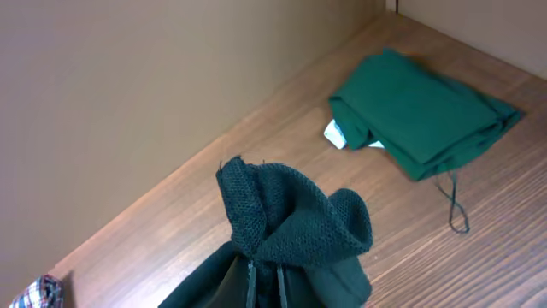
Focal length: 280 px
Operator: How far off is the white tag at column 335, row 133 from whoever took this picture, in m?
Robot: approximately 0.59 m
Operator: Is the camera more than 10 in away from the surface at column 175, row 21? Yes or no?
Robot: yes
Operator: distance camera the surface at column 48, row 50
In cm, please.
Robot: approximately 46 cm
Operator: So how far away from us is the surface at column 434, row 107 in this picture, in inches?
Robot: approximately 20 in
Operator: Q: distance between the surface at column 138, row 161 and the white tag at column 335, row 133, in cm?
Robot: approximately 49 cm
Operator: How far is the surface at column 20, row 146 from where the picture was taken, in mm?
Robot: approximately 538 mm
